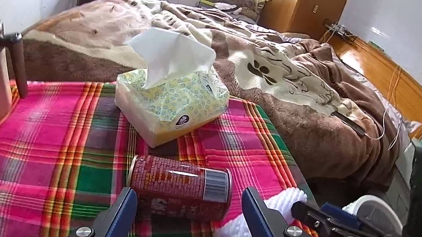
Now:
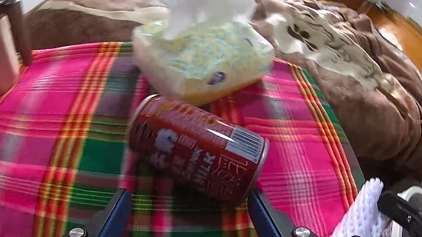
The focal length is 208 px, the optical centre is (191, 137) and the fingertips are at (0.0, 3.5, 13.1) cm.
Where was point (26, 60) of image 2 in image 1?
[21, 93]
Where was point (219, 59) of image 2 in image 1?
[185, 104]
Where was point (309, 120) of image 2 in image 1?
[259, 149]
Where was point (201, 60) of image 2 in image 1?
[171, 106]
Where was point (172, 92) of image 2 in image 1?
[148, 131]
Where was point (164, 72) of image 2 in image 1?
[142, 114]
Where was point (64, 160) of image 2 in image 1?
[63, 182]
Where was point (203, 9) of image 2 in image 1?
[173, 63]
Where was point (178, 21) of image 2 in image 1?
[154, 74]
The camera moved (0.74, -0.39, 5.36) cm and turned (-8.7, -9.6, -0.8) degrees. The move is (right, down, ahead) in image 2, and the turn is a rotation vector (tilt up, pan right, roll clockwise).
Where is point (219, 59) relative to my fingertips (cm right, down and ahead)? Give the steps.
Same point in image 1: (185, 104)
Lens distortion: too large to triangulate
Depth ≈ 17.2 cm
Right of the camera ≈ 2.5 cm
Down from the camera ≈ -6.9 cm
From the fingertips = (right, down, depth) - fingertips = (2.5, -6.9, 17.2) - (0.0, 3.5, 13.1) = (2.5, -10.4, 4.1) cm
Would closing now pinch that exact spot? no
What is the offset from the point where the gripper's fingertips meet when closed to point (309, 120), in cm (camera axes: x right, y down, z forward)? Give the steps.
Same point in image 1: (259, 149)
Lens distortion: too large to triangulate
Depth ≈ 21.0 cm
Right of the camera ≈ 13.6 cm
Down from the camera ≈ -1.9 cm
From the fingertips = (right, down, depth) - fingertips = (13.6, -1.9, 21.0) - (0.0, 3.5, 13.1) = (13.6, -5.4, 7.9) cm
Would closing now pinch that exact spot? no
